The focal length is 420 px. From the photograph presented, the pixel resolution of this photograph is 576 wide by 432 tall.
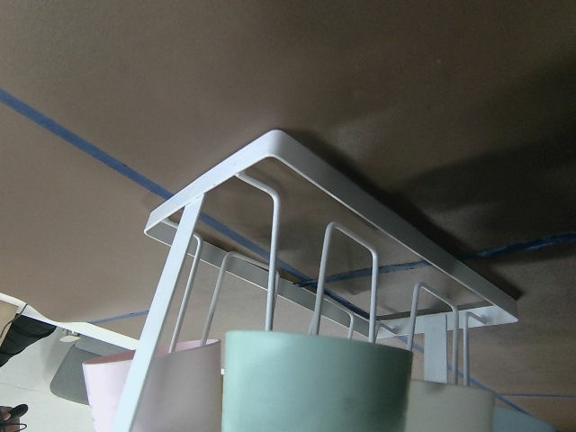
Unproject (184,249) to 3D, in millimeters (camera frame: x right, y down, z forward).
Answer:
(-51, 15, 207)

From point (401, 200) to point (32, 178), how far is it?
0.220 m

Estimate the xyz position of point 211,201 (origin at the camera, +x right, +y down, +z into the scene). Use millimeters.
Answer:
(-46, -10, 247)

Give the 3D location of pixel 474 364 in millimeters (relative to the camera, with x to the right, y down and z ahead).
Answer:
(204, 160, 457)

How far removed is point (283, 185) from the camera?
0.221m

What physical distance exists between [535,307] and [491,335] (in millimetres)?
76

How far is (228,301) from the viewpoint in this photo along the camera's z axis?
1.318 feet

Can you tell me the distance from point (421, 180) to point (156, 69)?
0.416 ft

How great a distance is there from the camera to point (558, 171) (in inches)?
7.03

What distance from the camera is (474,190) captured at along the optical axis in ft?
0.650

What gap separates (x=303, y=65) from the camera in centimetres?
15.3

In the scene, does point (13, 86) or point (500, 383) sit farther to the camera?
point (500, 383)

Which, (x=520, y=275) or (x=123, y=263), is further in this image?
(x=123, y=263)

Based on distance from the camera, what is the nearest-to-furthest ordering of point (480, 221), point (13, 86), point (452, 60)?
point (452, 60) < point (13, 86) < point (480, 221)

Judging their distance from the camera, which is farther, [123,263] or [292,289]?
[123,263]

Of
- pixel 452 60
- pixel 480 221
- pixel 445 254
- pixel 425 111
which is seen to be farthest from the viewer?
pixel 445 254

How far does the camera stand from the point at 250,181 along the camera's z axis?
0.672 feet

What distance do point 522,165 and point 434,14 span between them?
84mm

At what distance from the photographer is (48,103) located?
19.3 cm

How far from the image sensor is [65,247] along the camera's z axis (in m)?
0.346

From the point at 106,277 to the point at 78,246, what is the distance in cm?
6.8

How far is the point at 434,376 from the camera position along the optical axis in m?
0.320

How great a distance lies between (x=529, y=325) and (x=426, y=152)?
0.229 m
